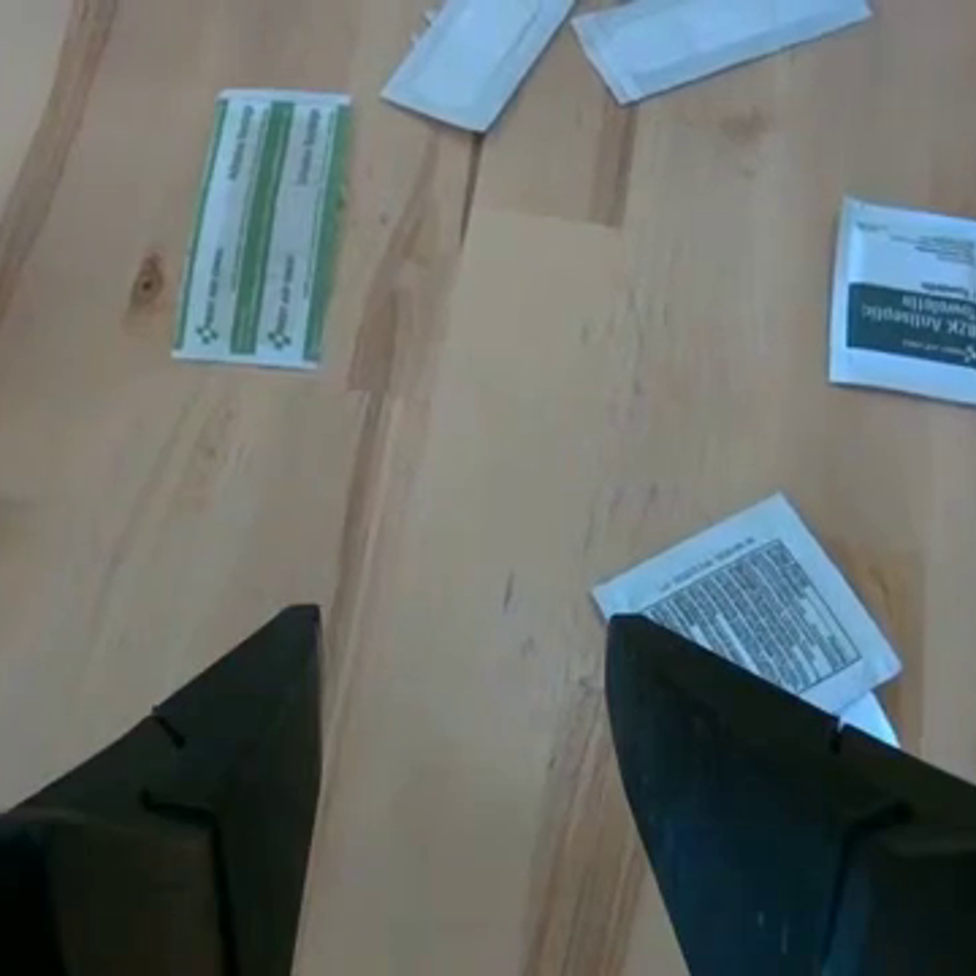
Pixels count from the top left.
Input: whats closer to the camera the green-striped strip at (267, 185) or the printed packet at (755, 603)
Output: Of the green-striped strip at (267, 185) and the printed packet at (755, 603), the camera is closer to the printed packet.
Input: Width of the green-striped strip at (267, 185) greater than 3 inches?
Output: No.
Input: If I drew a straight line from the green-striped strip at (267, 185) to the square dark-patched packet at (928, 305), how long would it be, in inches? Round it.
Output: The green-striped strip at (267, 185) and the square dark-patched packet at (928, 305) are 7 inches apart.
